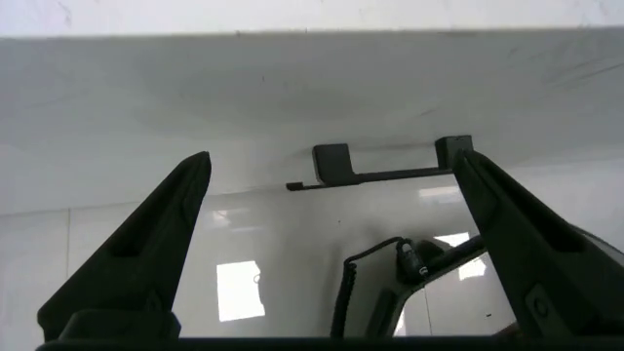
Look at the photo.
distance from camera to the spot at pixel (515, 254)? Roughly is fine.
Depth: 3 inches.
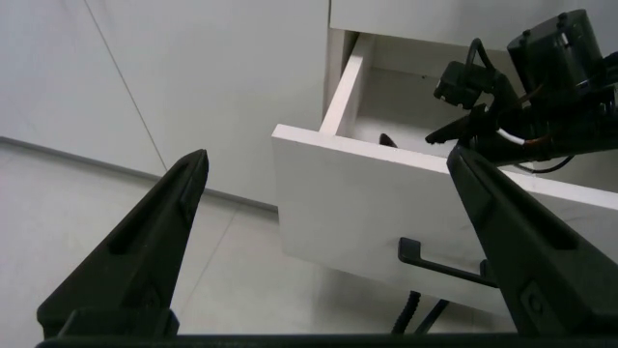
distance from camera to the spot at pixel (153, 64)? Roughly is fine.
Depth: 20 inches.
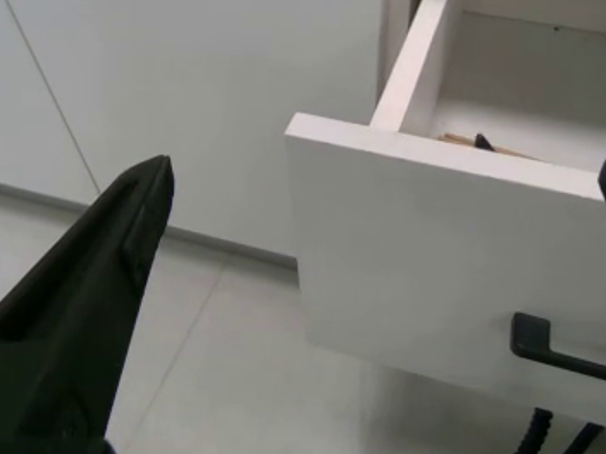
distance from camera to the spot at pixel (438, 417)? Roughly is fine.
Depth: 26 inches.
